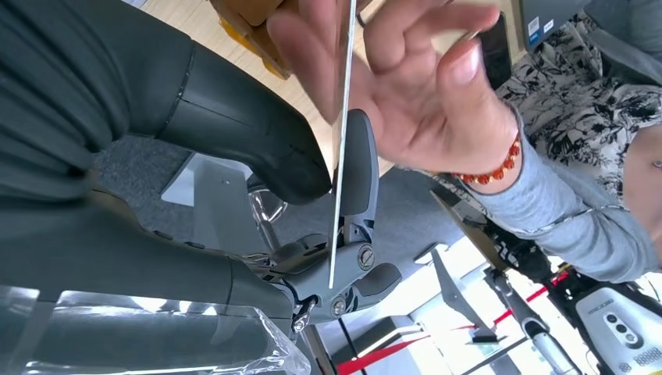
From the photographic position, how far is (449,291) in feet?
11.76

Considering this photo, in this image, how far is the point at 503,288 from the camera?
1.83 metres

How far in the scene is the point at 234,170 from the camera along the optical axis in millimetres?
1475

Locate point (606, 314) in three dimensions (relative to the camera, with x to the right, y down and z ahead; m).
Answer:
(1.174, 0.520, 1.411)

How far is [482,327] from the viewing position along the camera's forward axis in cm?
333.9

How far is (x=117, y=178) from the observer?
4.216 feet

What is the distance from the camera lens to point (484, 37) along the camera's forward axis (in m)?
0.46

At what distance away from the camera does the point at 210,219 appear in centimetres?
126.7

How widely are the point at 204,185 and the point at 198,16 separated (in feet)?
3.66

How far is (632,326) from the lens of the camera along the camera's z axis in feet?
4.45

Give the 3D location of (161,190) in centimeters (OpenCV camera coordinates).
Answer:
(-71.3, -0.7, 142.3)

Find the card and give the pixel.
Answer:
(338, 179)
